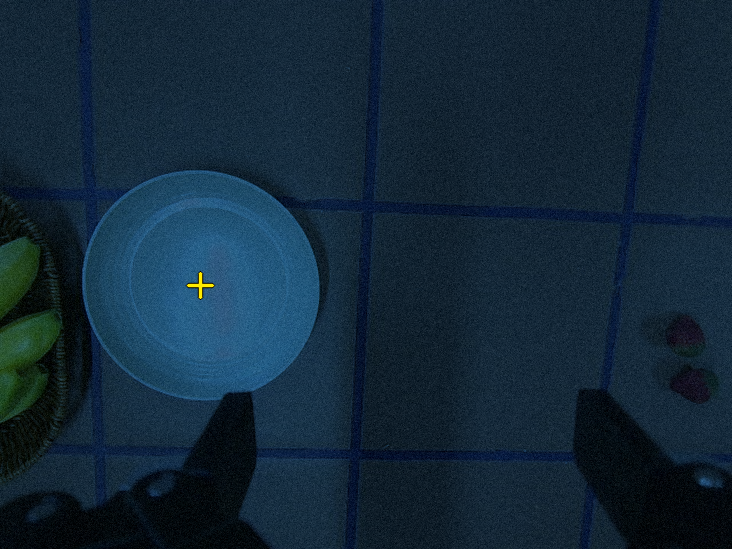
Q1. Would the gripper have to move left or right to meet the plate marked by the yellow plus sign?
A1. left

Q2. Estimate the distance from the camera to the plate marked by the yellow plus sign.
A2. approximately 46.7 centimetres

